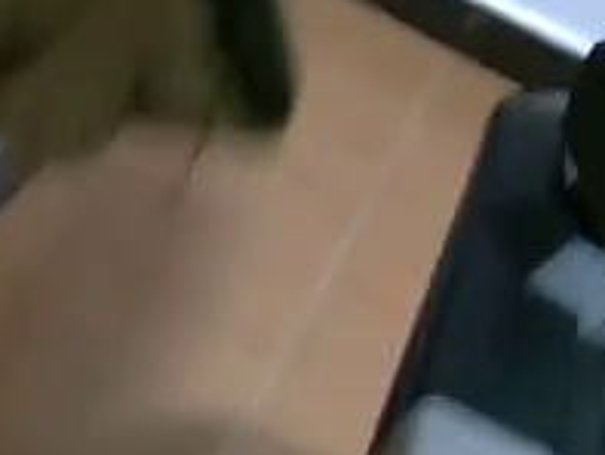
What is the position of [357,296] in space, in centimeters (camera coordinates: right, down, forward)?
(5.4, 7.3, 111.8)

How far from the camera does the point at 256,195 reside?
3.756 ft

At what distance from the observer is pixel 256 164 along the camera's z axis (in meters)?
1.169

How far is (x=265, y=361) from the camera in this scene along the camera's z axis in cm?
103.7

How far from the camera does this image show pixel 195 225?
109.4 centimetres

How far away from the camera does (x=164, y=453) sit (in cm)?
95.5

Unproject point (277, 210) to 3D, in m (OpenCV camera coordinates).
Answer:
(-0.032, -0.021, 1.142)

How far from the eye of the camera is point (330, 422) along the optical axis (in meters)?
1.031

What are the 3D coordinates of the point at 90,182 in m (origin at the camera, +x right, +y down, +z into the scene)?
(-0.236, -0.049, 1.081)

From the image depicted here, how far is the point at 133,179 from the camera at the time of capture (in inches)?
43.25

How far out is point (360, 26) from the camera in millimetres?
1355

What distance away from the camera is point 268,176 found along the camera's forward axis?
1.162 m
